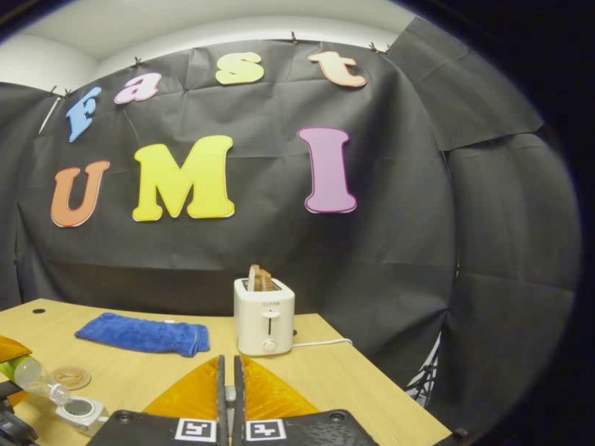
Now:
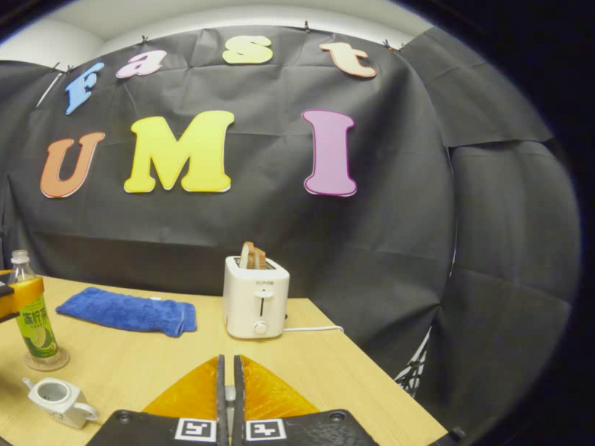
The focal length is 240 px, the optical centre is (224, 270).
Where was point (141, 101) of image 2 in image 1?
[142, 128]
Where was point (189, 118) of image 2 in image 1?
[189, 144]
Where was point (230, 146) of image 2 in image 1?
[230, 171]
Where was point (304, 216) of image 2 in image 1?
[307, 235]
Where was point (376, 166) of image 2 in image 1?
[374, 178]
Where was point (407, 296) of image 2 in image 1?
[414, 304]
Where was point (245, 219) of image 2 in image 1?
[250, 242]
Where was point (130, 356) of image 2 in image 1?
[148, 377]
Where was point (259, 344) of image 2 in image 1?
[269, 360]
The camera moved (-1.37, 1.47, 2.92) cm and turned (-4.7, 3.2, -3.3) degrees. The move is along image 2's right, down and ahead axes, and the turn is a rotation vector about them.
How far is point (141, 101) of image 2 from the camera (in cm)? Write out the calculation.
Same point in image 1: (142, 128)
Lens distortion: too large to triangulate
Depth ≈ 64.3 cm
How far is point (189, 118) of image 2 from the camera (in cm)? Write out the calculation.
Same point in image 1: (189, 144)
Lens distortion: too large to triangulate
Depth ≈ 62.8 cm
